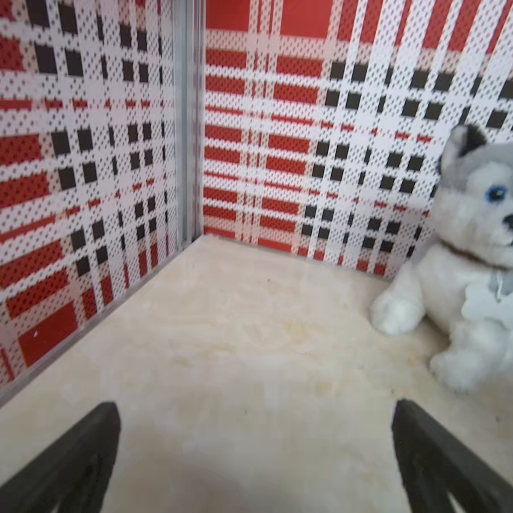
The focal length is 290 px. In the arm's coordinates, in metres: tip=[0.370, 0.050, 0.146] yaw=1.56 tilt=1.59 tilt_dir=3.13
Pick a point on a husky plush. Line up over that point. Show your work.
Husky plush: pixel (483, 257)
Where the gripper would land: below the image
Gap right in the image: about 0.209 m
Gap up in the image: about 0.170 m
Image right, in the arm's axes = (cos(yaw), sin(yaw)) = (cos(1.56), sin(1.56)) = (0.011, 1.000)
Image up, in the arm's axes = (-sin(yaw), cos(yaw)) = (-1.000, 0.011)
Move = gap right * image right + gap up * image up = 0.209 * (0.011, 1.000) + 0.170 * (-1.000, 0.011) = (-0.168, 0.211) m
Goal = tip + move = (0.370, 0.050) + (-0.168, 0.211) = (0.202, 0.261) m
Length of the move = sqrt((-0.168)^2 + 0.211^2) = 0.270 m
Lined up before the move (within 0.02 m)? 0.270 >= 0.02, so no
